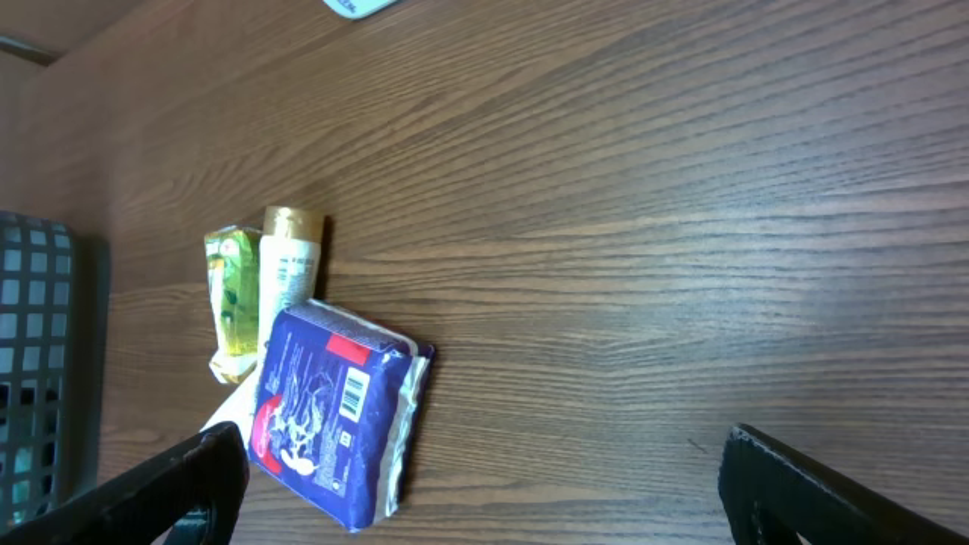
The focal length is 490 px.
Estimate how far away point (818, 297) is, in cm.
25.0
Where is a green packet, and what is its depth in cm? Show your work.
Position in the image: (233, 241)
Edge pixels: (233, 226), (233, 382)
Apparent span = 382 - 226 = 156 px
Actual span ≈ 13.4 cm
Depth = focal length · actual span / apparent span = 490 · 13.4 / 156 = 42.1 cm
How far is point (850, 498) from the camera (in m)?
0.064
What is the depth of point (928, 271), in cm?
22.9
